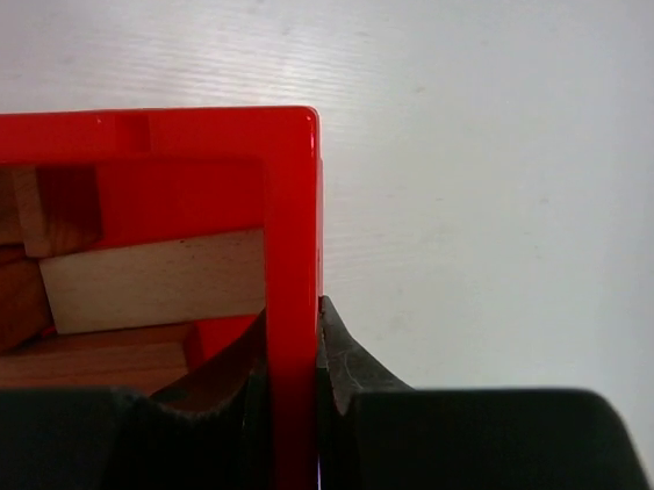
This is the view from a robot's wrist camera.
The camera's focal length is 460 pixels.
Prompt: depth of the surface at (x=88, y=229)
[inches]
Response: Approximately 7.0 in.

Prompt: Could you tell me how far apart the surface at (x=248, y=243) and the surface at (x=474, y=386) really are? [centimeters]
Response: About 21.8 cm apart.

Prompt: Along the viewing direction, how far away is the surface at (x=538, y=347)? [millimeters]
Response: Approximately 343 mm.

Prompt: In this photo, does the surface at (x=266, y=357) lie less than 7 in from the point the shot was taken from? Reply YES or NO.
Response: YES

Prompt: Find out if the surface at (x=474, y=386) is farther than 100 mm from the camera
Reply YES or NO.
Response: YES

